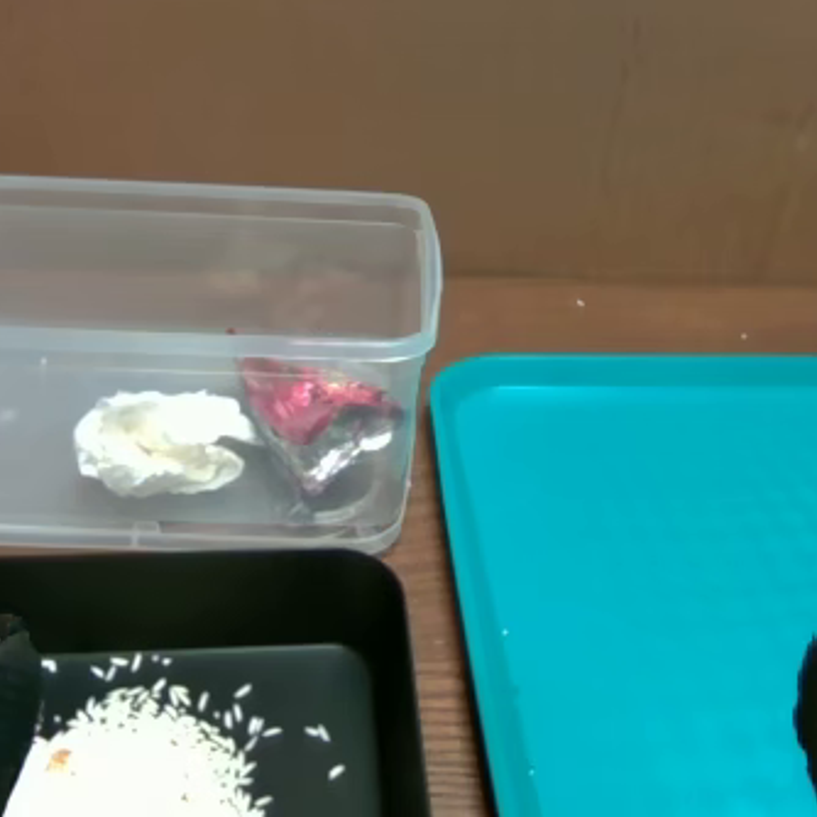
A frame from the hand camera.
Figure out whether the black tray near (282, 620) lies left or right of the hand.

left

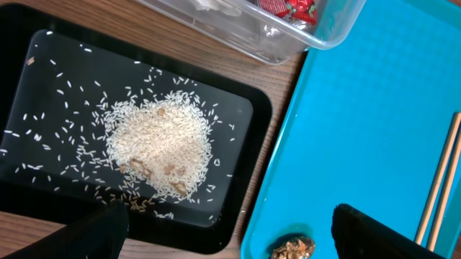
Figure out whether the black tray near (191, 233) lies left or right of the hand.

left

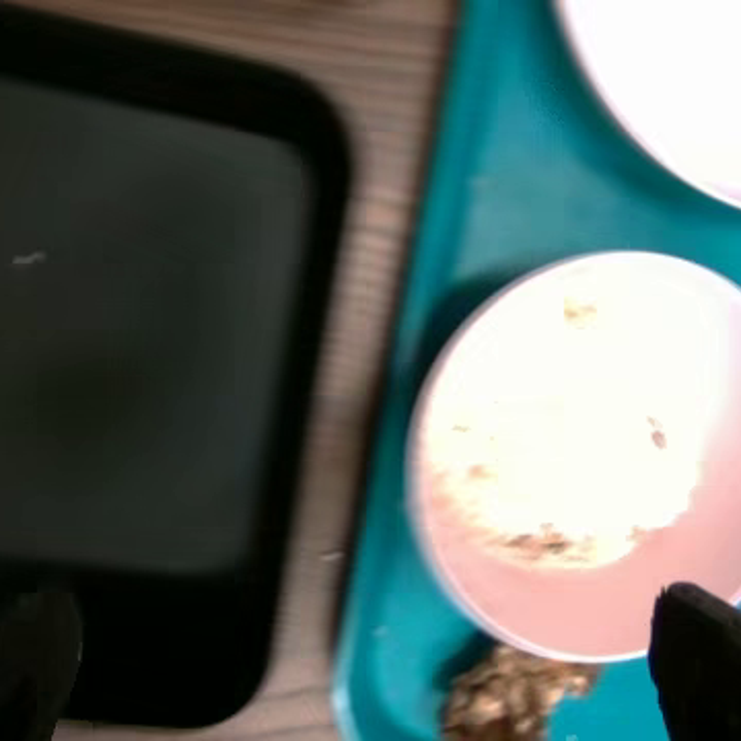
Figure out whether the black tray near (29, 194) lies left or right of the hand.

left

